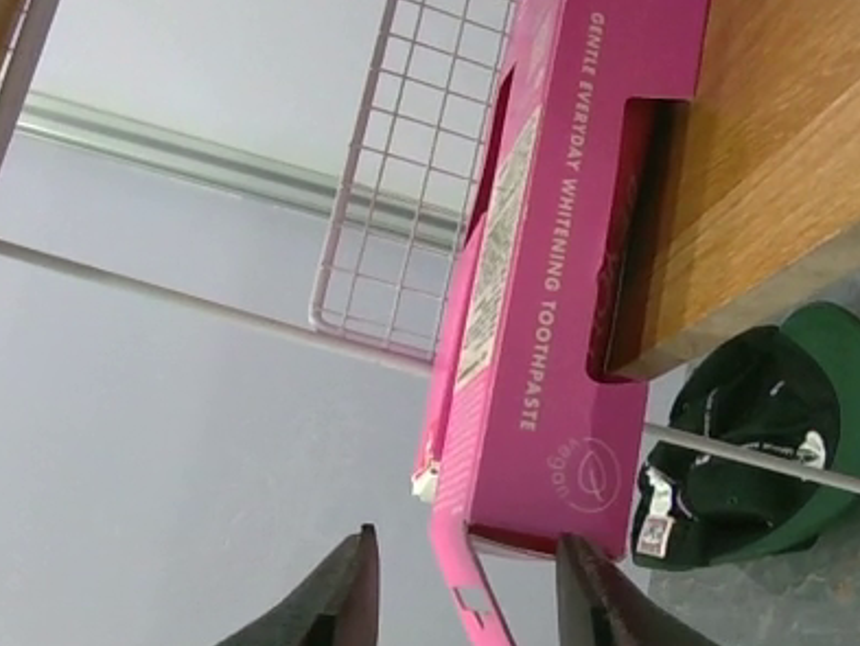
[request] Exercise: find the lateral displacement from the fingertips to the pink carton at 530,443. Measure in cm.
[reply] 1.2 to the right
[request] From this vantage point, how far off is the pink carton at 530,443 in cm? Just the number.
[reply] 16.7
